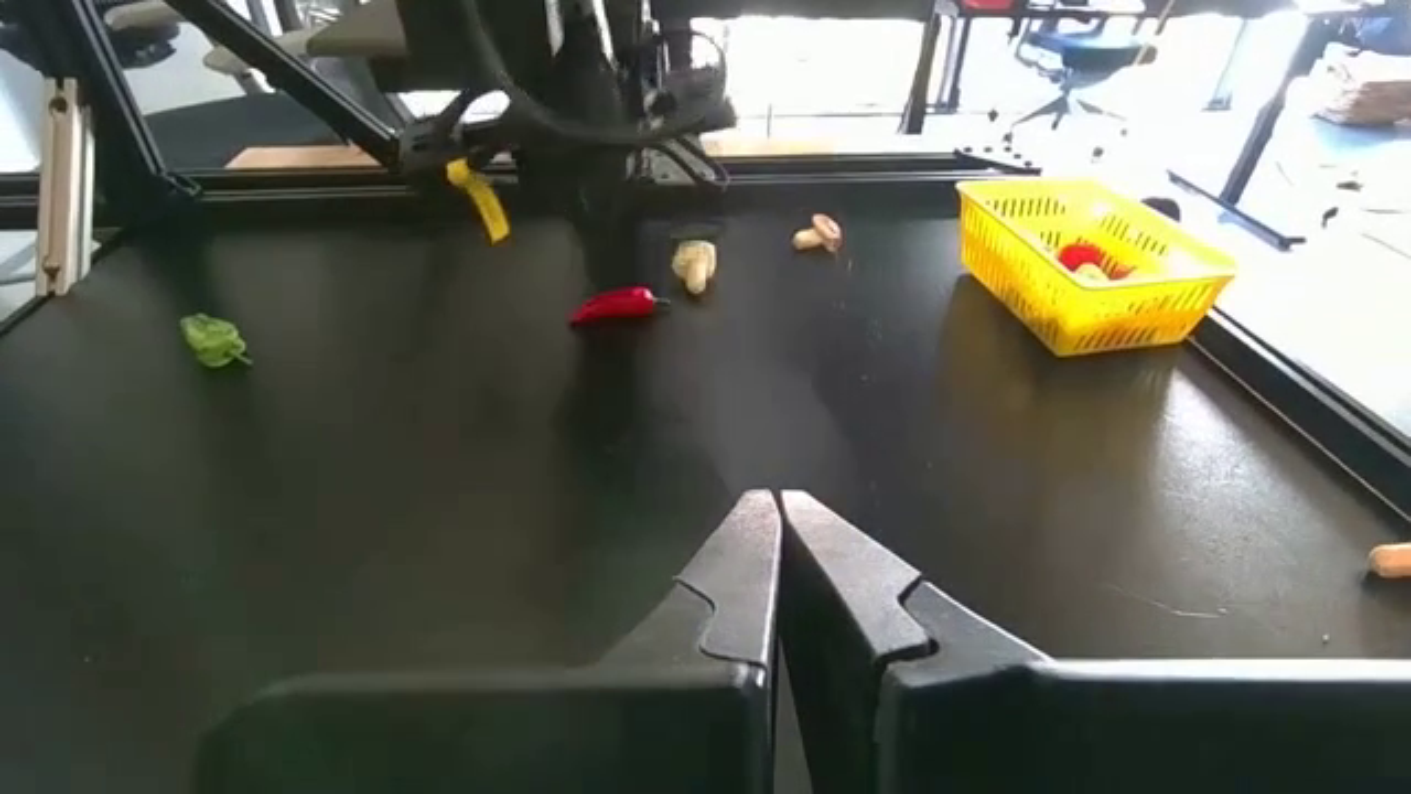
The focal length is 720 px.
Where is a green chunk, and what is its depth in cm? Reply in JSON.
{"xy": [212, 334], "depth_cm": 40.0}
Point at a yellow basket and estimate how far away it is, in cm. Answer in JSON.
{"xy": [1094, 327], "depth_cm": 41.3}
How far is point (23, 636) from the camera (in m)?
0.267
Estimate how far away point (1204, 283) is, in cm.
40.5
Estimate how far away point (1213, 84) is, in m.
3.408
